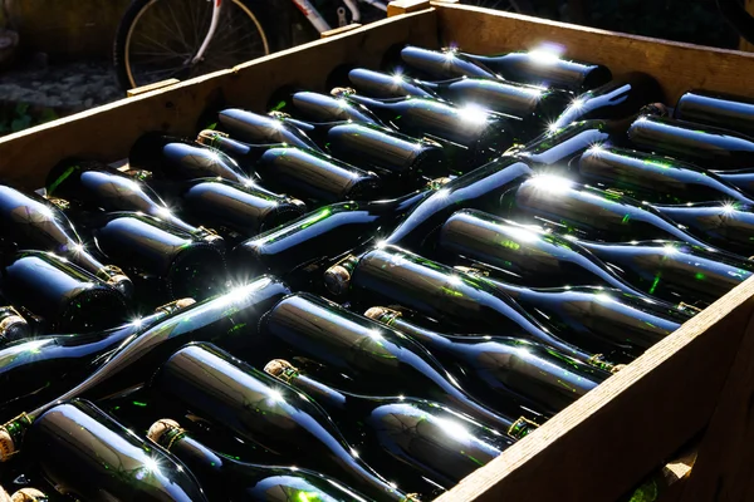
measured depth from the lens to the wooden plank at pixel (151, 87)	188.9 centimeters
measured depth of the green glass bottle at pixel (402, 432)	124.8 centimeters
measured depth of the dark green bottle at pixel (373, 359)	132.0 centimeters
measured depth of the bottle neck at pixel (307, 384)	129.8 centimeters
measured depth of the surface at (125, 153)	183.1 centimeters
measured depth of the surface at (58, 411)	122.9 centimeters
